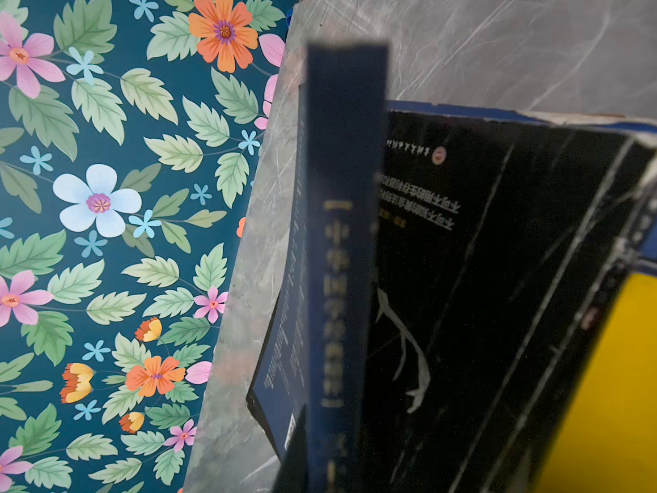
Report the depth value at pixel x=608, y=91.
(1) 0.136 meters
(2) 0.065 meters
(1) 0.136 meters
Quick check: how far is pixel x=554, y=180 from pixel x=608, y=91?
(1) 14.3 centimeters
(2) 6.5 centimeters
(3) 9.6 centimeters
(3) 9.6 centimeters
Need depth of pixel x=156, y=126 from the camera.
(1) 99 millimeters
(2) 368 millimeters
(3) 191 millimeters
(2) 368 millimeters
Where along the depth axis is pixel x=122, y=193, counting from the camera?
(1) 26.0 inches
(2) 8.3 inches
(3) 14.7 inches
(3) 14.7 inches
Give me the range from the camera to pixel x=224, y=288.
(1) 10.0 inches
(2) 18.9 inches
(2) 18.9 inches
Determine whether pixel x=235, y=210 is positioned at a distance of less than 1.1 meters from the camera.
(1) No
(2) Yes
(2) Yes
